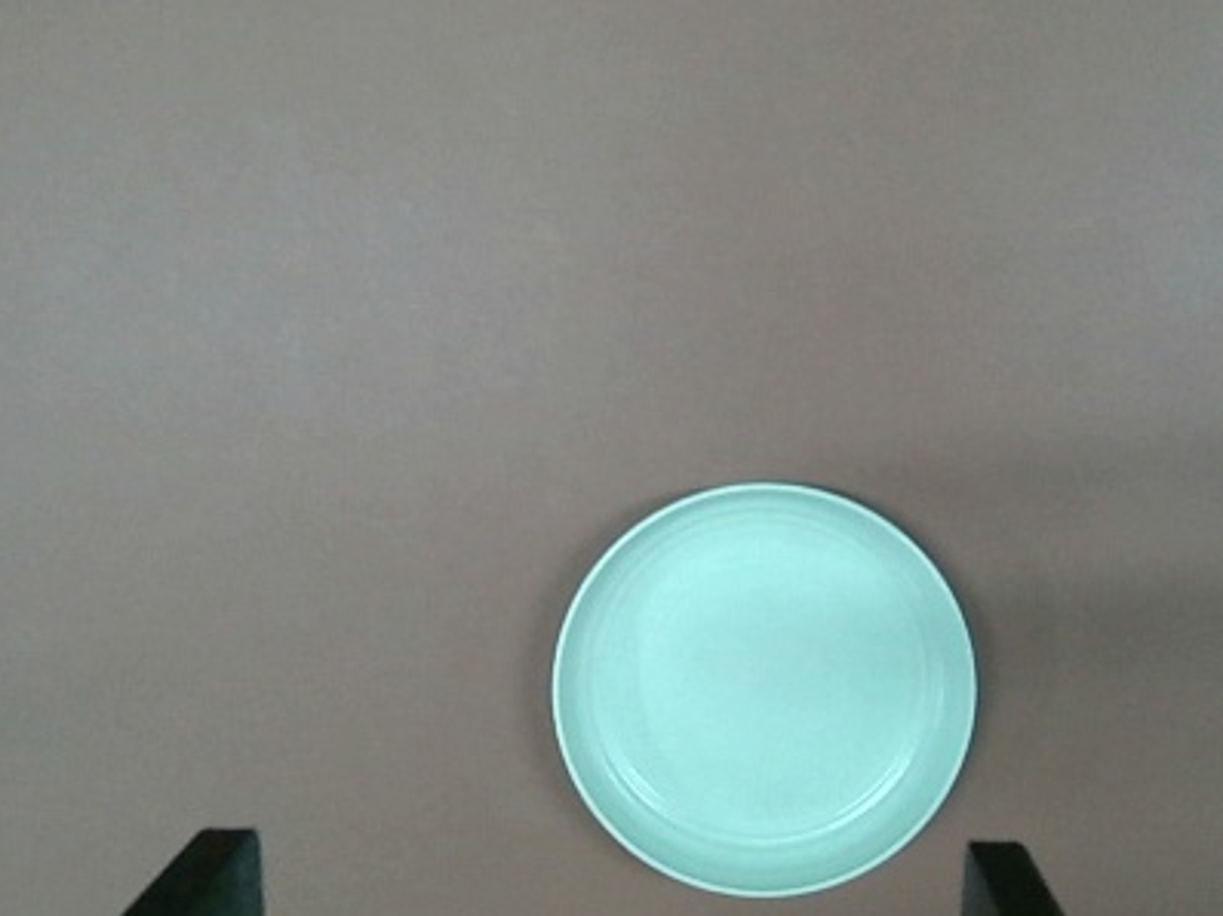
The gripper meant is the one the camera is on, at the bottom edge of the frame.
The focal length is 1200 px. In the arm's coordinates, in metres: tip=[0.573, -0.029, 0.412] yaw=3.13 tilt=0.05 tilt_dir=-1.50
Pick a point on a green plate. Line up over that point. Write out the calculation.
Green plate: pixel (763, 690)
Going straight down, the gripper lands at: (673, 545)
Error right in the image ≈ 0.043 m
Error up in the image ≈ -0.073 m
Image right, in the arm's axes = (cos(yaw), sin(yaw)) = (cos(3.13), sin(3.13)) = (-1.000, 0.012)
Image up, in the arm's axes = (-sin(yaw), cos(yaw)) = (-0.012, -1.000)
Move = error right × image right + error up × image up = 0.043 × (-1.000, 0.012) + (-0.073) × (-0.012, -1.000) = (-0.042, 0.074) m
Target = tip + move = (0.573, -0.029) + (-0.042, 0.074) = (0.531, 0.045) m
Length of the move = √((-0.042)² + 0.074²) = 0.085 m
Lined up to begin with (within 0.02 m)? 0.085 ≥ 0.02, so no
